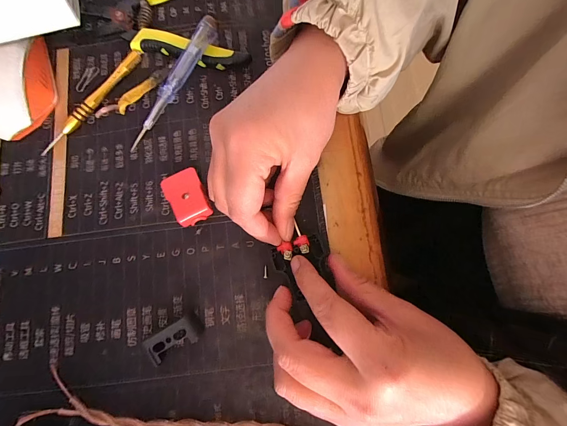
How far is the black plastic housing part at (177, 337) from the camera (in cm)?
20.3
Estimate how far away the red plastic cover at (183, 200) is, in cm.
22.4
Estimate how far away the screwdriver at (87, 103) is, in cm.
24.5
